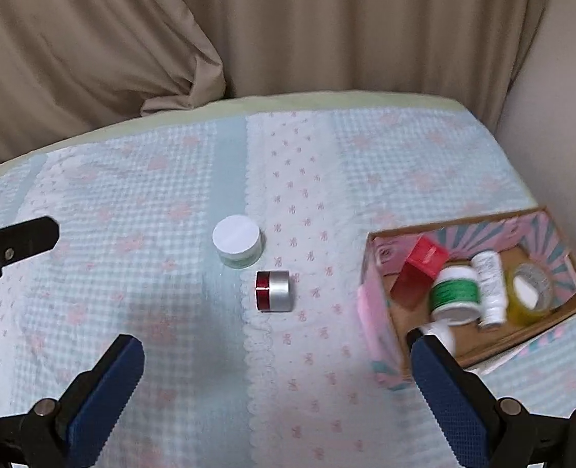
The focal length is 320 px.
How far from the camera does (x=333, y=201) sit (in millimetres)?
516

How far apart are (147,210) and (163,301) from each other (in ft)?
0.624

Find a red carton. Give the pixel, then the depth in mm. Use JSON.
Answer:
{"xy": [421, 265], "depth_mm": 322}

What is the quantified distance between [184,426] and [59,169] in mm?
682

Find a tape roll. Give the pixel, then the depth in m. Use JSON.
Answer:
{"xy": [529, 291], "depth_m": 0.364}

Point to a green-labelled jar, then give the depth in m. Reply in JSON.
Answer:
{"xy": [455, 293], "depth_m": 0.338}

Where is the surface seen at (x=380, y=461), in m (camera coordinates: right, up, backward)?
(0.109, -0.257, -0.279)

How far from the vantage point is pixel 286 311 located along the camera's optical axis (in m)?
0.406

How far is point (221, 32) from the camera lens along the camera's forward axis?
65.6 cm

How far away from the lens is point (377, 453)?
28.6cm

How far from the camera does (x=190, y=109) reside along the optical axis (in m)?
0.734

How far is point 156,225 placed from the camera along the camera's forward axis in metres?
0.505

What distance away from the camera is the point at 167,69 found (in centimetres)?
66.4

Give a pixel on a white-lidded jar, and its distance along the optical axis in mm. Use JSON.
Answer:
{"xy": [237, 241], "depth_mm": 436}

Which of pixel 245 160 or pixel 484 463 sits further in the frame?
pixel 245 160

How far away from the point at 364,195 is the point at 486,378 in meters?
0.349

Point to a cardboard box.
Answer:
(501, 343)

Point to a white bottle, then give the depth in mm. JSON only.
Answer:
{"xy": [490, 287], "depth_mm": 357}

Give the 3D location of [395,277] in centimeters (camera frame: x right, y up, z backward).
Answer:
(14.9, -6.0, -41.7)

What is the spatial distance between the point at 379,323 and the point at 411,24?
30.31 inches

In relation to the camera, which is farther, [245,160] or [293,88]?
[293,88]

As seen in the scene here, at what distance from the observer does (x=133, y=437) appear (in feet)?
0.976

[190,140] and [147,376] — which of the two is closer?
[147,376]
